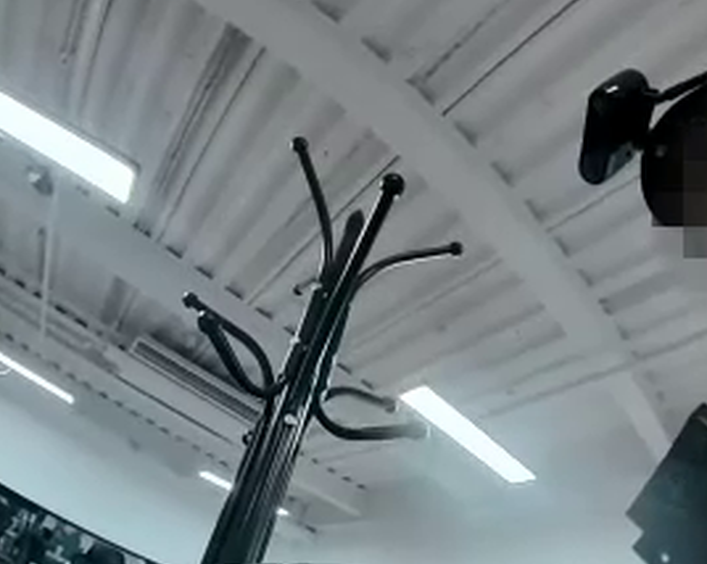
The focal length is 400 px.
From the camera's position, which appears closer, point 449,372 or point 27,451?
point 449,372

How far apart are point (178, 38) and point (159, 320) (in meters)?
2.175

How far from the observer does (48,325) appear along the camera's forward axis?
290.4 centimetres

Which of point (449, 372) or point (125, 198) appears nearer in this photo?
point (125, 198)

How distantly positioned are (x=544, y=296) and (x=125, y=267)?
240.0cm

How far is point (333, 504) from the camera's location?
167.93 inches

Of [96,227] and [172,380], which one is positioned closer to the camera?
[96,227]

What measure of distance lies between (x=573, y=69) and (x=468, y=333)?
155.8cm

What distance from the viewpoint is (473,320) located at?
7.999 feet

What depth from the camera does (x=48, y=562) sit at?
2976 millimetres

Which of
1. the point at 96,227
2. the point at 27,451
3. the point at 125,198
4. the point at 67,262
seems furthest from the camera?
the point at 27,451

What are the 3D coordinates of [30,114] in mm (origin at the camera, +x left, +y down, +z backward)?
(1262, -757, -1300)

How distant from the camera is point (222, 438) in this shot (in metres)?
3.677

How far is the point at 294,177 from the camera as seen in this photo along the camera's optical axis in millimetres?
2071

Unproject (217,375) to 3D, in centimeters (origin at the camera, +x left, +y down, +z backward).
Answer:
(122.1, 82.9, -337.8)

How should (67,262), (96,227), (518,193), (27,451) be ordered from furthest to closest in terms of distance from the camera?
1. (27,451)
2. (67,262)
3. (96,227)
4. (518,193)

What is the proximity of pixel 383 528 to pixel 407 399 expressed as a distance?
2.809 meters

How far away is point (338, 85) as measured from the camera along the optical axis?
1.489m

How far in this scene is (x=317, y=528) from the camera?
4612 millimetres

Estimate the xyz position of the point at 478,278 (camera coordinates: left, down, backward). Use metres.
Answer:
(-0.698, -0.033, -2.246)

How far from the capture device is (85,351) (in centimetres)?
310.7

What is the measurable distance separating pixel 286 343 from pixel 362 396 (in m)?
2.321

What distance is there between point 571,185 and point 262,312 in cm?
201.8
